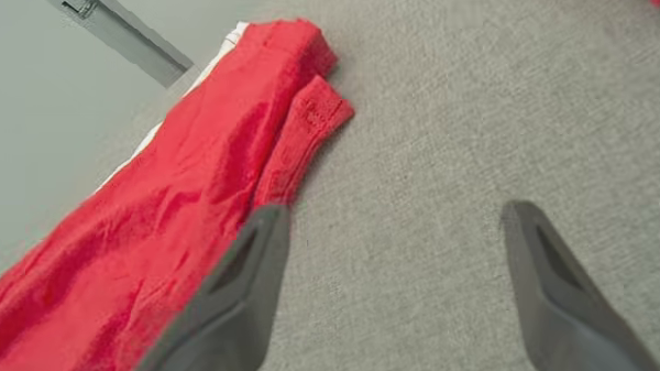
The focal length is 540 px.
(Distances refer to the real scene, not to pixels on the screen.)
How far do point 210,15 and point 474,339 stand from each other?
72.1 cm

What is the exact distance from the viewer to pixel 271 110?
0.244 m

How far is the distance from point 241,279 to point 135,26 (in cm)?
78.1

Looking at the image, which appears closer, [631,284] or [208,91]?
[631,284]

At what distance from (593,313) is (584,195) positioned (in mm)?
82

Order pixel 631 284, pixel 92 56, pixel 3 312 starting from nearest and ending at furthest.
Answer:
pixel 631 284 < pixel 3 312 < pixel 92 56

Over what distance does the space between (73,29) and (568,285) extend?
82.5 centimetres

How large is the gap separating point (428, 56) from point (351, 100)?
4.0 centimetres

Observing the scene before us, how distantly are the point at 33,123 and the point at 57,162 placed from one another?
8.5 cm

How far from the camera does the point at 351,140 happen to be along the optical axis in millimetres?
226

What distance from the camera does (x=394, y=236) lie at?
0.188 metres

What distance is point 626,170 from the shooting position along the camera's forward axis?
5.63 inches

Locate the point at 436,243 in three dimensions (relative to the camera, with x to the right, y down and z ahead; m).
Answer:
(0.035, 0.019, 0.175)

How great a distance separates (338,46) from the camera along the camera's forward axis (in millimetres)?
272

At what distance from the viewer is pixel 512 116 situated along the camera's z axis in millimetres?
174

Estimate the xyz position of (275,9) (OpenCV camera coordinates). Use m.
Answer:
(-0.038, -0.125, 0.386)

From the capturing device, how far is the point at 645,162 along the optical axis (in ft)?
0.460

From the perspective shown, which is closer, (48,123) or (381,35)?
(381,35)

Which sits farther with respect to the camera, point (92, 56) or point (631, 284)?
point (92, 56)

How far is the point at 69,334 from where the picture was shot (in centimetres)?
26.6

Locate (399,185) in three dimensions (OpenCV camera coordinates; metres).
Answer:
(0.026, 0.000, 0.196)

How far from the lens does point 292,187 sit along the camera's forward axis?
0.229 m

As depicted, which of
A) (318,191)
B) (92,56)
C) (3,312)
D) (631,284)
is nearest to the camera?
(631,284)
